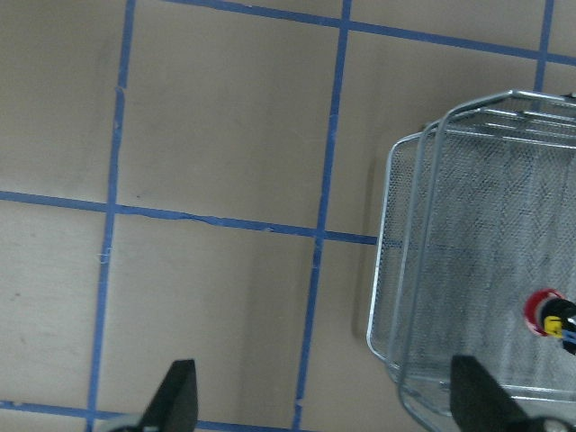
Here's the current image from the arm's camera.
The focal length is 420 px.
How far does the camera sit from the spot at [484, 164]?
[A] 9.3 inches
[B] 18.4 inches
[B] 18.4 inches
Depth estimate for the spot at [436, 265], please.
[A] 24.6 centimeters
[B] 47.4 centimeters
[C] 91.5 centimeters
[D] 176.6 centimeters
[B] 47.4 centimeters
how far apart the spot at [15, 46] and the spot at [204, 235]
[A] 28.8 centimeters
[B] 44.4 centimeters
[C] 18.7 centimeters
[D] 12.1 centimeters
[A] 28.8 centimeters
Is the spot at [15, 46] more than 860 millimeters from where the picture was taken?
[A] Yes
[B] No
[B] No
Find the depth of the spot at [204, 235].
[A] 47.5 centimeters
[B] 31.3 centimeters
[A] 47.5 centimeters
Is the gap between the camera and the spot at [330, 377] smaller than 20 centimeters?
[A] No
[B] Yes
[A] No
